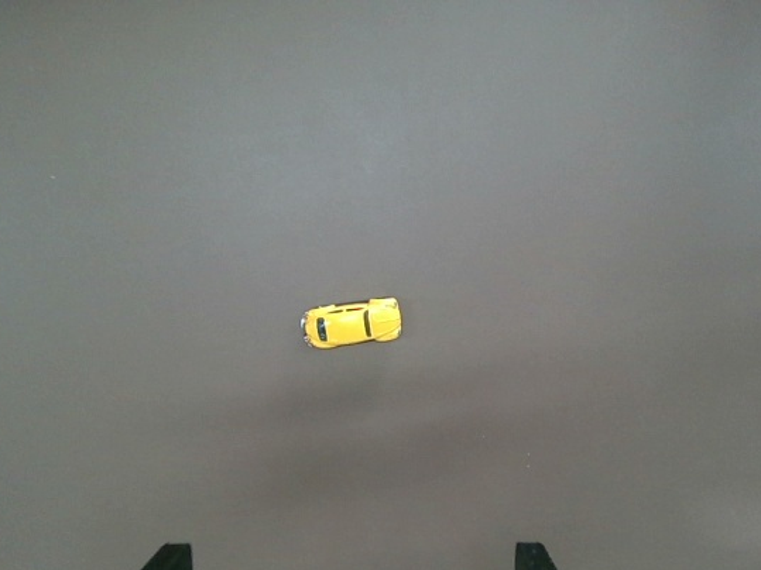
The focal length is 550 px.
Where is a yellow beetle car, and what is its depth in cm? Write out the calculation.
Location: (352, 325)
Edge pixels: (304, 329), (401, 317)
Apparent span = sqrt((401 - 304)^2 + (329 - 317)^2) = 98 px
Physical span: about 10.7 cm
Depth = focal length * physical span / apparent span = 550 * 10.7 / 98 = 60.1 cm
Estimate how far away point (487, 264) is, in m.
0.622
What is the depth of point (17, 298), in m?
0.601
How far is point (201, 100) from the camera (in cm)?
57.6
